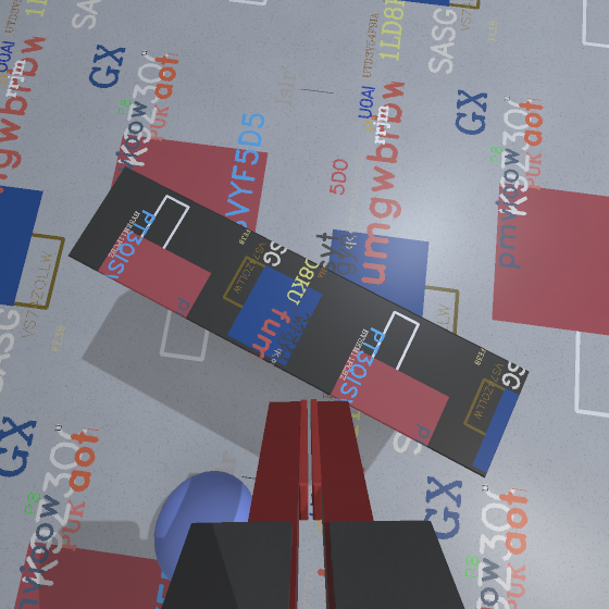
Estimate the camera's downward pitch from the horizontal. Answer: about 82°
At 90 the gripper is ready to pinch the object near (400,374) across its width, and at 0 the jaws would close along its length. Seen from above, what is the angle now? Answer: about 28°
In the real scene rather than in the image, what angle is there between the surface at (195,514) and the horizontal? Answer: about 36°
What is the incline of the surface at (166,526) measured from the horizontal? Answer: about 42°
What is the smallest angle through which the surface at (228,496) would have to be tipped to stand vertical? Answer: about 25°
